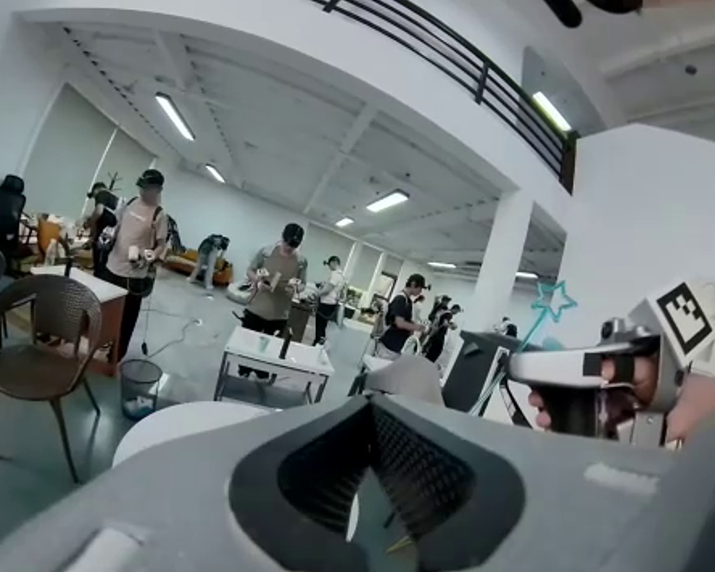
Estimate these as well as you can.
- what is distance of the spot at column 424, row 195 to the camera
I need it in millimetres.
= 3262
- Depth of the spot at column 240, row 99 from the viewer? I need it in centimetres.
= 220.6
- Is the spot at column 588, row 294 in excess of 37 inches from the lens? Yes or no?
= Yes.
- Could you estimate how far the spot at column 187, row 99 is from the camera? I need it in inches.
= 91.2
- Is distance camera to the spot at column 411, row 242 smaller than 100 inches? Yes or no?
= No.
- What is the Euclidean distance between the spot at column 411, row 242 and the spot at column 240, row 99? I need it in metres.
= 3.610
